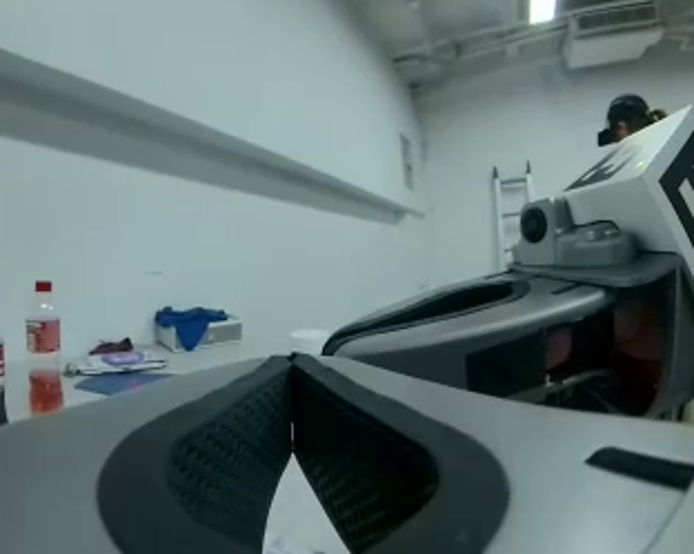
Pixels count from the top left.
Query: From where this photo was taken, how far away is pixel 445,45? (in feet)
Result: Approx. 9.3 feet.
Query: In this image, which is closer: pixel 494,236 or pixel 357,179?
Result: Pixel 357,179.
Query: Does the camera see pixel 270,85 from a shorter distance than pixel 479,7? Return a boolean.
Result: True
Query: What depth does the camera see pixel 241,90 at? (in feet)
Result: Approx. 3.7 feet.
